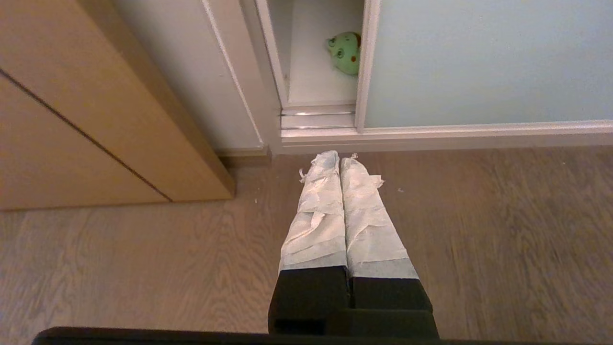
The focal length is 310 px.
* **line length the green plush toy at [346, 51] to the surface at [586, 223]:** 0.70 m
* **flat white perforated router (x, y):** not in this picture
